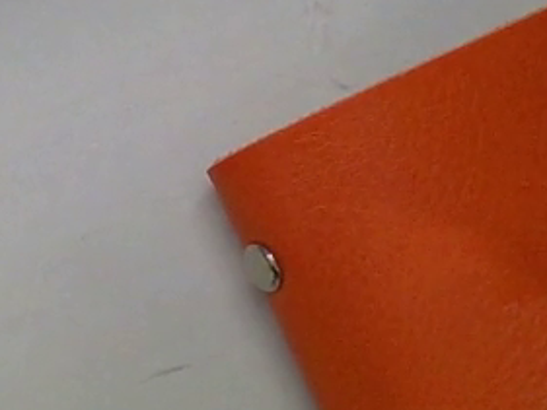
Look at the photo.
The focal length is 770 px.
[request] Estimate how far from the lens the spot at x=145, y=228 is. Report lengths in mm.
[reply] Around 101 mm.
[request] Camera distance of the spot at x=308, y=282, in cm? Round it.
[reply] Around 10 cm.
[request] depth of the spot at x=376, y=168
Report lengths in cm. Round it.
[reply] Around 10 cm.
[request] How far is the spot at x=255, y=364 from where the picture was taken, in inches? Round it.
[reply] Around 4 in.
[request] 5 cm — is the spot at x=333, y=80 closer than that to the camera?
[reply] Nope.
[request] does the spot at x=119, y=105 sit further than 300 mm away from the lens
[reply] Nope.
